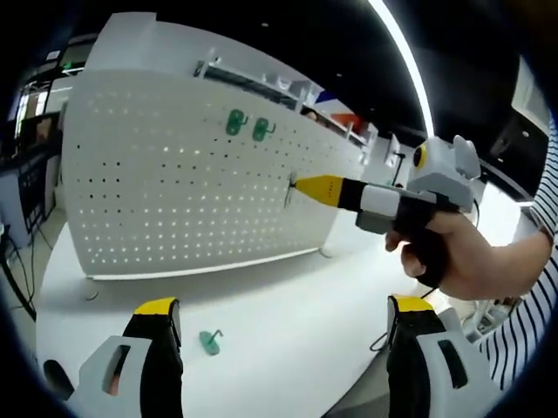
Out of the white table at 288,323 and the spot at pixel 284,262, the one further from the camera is the spot at pixel 284,262.
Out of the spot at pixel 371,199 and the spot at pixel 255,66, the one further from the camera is the spot at pixel 255,66.
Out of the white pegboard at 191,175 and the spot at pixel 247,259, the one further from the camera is the spot at pixel 247,259.
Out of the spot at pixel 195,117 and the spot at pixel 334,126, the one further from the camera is the spot at pixel 334,126.
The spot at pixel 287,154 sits 0.372m from the camera.
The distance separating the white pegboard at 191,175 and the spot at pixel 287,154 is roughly 0.196m.
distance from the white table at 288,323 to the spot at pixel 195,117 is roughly 0.401m
